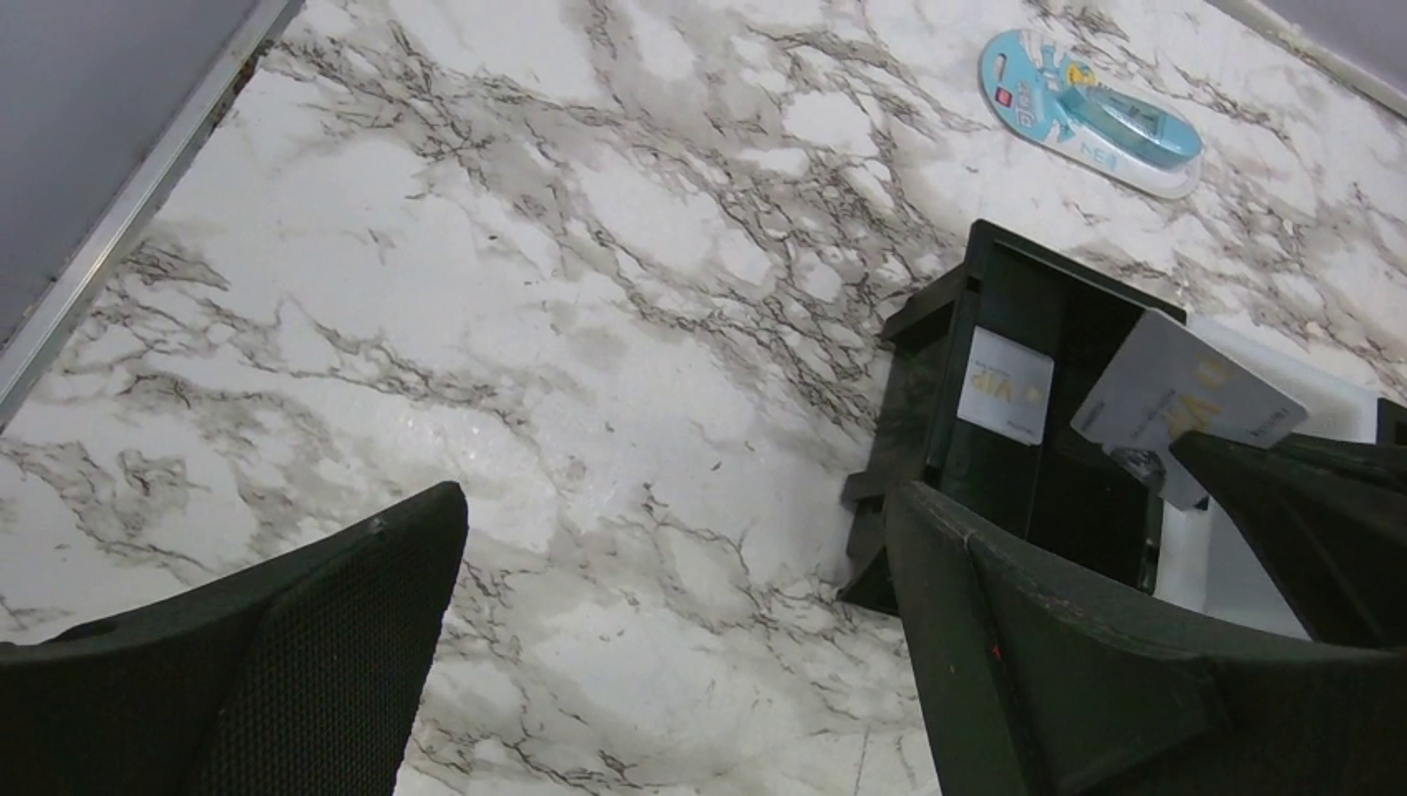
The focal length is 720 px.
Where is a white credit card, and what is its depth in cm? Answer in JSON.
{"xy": [1170, 390], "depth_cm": 24.7}
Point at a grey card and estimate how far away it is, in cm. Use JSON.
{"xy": [1004, 398], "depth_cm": 39.8}
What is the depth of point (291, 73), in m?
0.338
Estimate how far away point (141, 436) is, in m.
0.294
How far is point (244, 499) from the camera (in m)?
0.299
